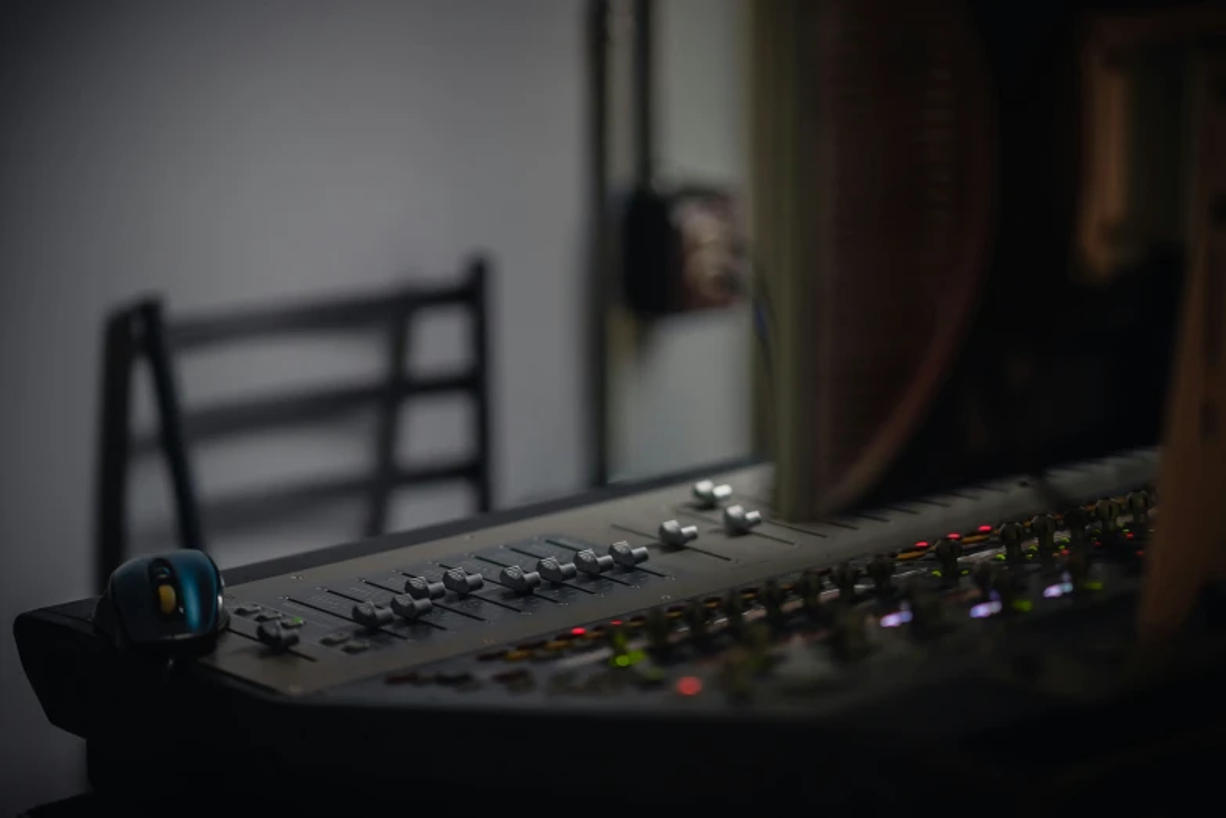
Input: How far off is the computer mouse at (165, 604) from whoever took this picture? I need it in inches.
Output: Approx. 55.9 inches.
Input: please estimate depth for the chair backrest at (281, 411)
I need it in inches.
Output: Approx. 88.1 inches.
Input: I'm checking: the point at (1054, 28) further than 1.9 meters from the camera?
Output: Nope.
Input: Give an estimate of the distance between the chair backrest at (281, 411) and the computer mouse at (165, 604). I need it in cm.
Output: Approx. 82.7 centimeters.
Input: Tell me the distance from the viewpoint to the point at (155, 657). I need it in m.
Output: Approx. 1.417 meters.
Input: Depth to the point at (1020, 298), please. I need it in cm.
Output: Approx. 135.4 centimeters.
